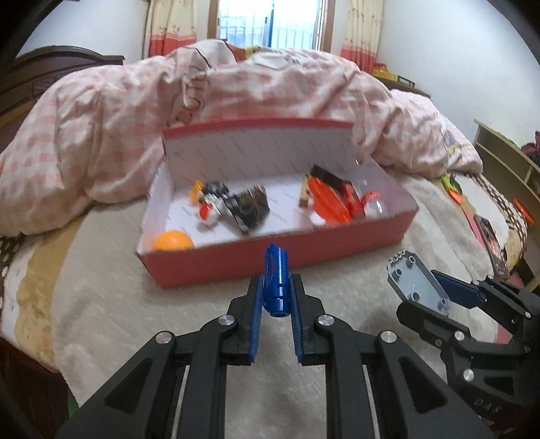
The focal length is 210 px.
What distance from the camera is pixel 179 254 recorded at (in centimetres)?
14.0

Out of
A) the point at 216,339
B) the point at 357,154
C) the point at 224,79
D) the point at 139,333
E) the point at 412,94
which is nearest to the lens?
the point at 216,339

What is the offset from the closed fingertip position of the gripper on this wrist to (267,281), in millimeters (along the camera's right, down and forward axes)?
(-4, -2, -10)

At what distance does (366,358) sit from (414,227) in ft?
0.802

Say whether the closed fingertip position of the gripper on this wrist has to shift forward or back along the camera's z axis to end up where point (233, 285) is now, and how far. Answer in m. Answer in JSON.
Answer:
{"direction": "forward", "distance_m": 0.044}

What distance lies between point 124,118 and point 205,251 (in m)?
0.230

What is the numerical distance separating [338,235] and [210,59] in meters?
0.328

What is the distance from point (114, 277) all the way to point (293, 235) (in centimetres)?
18.3

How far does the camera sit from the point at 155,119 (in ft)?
0.764

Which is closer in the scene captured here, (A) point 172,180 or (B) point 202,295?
(B) point 202,295

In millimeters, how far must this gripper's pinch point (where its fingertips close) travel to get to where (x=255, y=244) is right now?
33

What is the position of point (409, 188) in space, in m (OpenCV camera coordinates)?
(0.262, -0.073, 0.336)

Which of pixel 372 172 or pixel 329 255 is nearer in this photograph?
pixel 329 255

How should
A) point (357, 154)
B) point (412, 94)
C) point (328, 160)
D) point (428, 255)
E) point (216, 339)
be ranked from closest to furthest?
point (216, 339) → point (428, 255) → point (357, 154) → point (328, 160) → point (412, 94)

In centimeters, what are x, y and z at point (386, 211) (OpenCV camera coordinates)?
(14.9, -2.0, 24.6)

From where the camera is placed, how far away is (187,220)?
0.743 ft

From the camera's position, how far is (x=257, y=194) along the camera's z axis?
20.2 centimetres

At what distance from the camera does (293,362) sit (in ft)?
0.423

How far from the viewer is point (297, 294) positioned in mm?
99

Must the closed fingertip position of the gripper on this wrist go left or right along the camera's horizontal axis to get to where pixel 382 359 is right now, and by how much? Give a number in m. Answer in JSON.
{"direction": "right", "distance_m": 0.040}

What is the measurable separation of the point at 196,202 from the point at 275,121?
0.146m

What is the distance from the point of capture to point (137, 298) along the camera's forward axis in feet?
0.494

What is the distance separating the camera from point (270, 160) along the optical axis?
0.287m

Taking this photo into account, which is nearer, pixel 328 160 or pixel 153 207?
pixel 153 207

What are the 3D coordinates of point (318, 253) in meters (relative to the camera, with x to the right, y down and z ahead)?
(0.039, 0.024, 0.182)

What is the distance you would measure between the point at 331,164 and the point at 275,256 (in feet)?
0.791

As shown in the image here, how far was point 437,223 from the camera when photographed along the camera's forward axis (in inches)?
10.02
